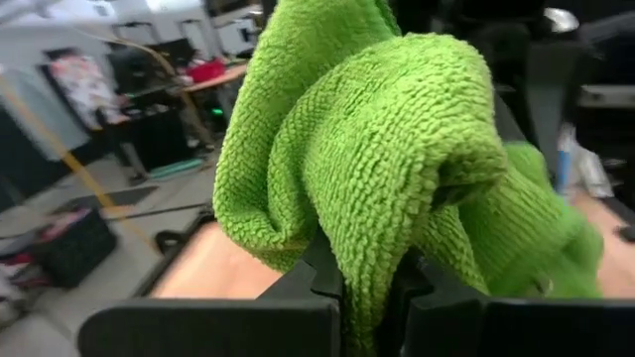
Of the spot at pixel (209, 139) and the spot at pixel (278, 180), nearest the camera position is the spot at pixel (278, 180).
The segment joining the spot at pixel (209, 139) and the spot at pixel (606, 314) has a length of 492.2 cm.
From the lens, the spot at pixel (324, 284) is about 6.3 cm away.
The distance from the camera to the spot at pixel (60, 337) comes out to 183.4 cm.
